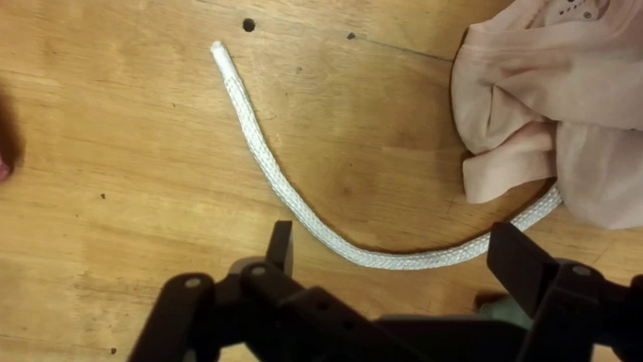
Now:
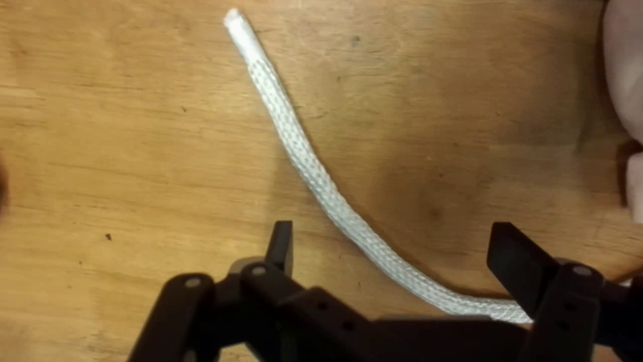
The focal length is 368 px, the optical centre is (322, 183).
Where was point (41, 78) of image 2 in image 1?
[65, 72]
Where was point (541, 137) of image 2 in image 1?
[414, 144]
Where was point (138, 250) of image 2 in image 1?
[126, 207]
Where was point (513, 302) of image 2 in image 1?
[395, 256]
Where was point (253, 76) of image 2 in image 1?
[227, 87]
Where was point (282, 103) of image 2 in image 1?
[246, 107]
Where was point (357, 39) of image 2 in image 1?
[300, 69]
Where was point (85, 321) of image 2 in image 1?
[74, 263]
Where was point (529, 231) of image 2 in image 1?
[407, 207]
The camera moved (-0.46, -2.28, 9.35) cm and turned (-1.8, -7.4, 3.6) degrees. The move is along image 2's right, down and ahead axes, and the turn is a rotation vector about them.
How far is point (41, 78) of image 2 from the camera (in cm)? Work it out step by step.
Match in image 1: (65, 72)
Lens distortion: small
Without the rotation = (65, 72) rotated by (1.8, 7.4, -3.6) degrees = (122, 82)
Parallax in x = 122 - 41 = 81 px
Pixels from centre = 122 - 322 = -200 px
Depth = (focal length · move right - pixels from centre · move ahead) / parallax = (368 · (-0.46) - (-200) · 9.35) / 81 = (-169.28 - (-1870)) / 81 = 1700.72 / 81 = 21.0 cm
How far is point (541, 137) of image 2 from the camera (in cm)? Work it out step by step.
Match in image 1: (414, 144)
Lens distortion: small
Without the rotation = (414, 144) rotated by (1.8, 7.4, -3.6) degrees = (464, 123)
Parallax in x = 464 - 541 = -77 px
Pixels from centre = 464 - 322 = 142 px
Depth = (focal length · move right - pixels from centre · move ahead) / parallax = (368 · (-0.46) - 142 · 9.35) / (-77) = (-169.28 - 1327.7) / (-77) = -1496.98 / (-77) = 19.4 cm
